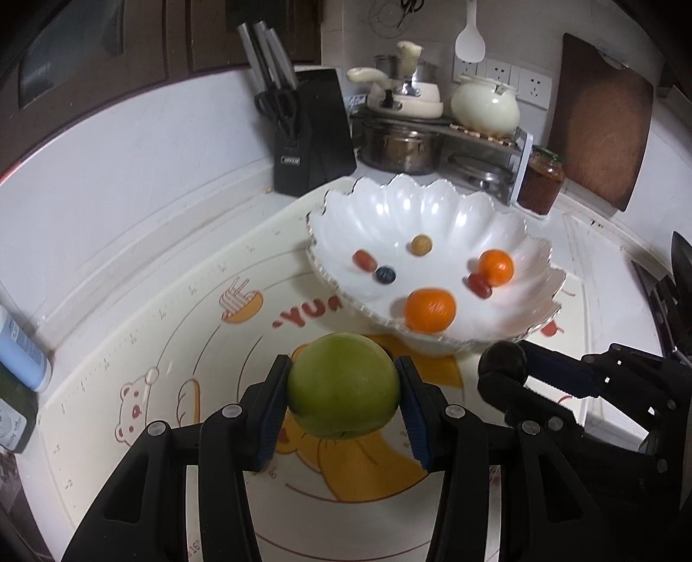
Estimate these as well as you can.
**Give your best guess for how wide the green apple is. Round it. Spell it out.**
four centimetres

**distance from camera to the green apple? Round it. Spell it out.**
nine centimetres

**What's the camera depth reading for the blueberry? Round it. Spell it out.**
twenty-eight centimetres

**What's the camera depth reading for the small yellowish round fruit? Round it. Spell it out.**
thirty-one centimetres

